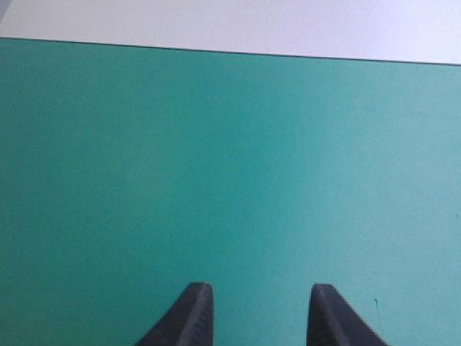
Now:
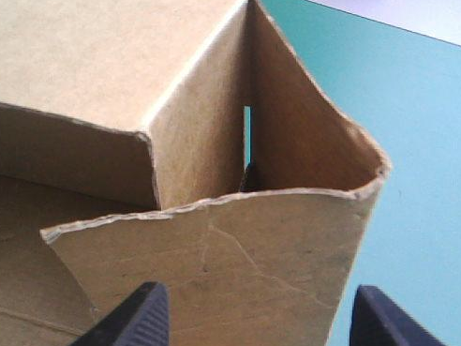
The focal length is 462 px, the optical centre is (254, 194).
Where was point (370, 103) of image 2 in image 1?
[333, 184]
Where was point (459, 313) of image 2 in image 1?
out of view
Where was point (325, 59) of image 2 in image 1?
[276, 135]
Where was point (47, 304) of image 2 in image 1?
out of view
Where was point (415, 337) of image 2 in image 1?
on the gripper
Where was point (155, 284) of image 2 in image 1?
on the gripper
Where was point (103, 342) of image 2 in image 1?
on the gripper
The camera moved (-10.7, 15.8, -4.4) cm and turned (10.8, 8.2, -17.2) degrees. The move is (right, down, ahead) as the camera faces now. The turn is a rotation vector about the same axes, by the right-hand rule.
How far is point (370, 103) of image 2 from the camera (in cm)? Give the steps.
In image 1: (333, 184)
Lens distortion: small
Corrected for the turn = (333, 184) rotated by (-10.8, -8.2, 17.2) degrees = (254, 284)
Shift in y = 284 - 103 = 181 px
Pixels from centre = 284 - 194 = 90 px
Depth = (focal length * move down - pixels from centre * move ahead) / shift = (462 * 15.8 - 90 * (-4.4)) / 181 = (7299.6 - (-396)) / 181 = 7695.6 / 181 = 42.5 cm
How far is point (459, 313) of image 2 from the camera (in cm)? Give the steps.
In image 1: out of view, so can't triangulate
Estimated depth ~ 30.8 cm
